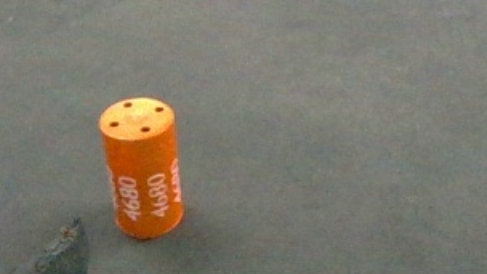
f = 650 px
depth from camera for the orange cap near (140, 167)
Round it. 38 cm
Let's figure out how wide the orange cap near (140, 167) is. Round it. 4 cm
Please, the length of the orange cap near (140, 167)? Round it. 9 cm
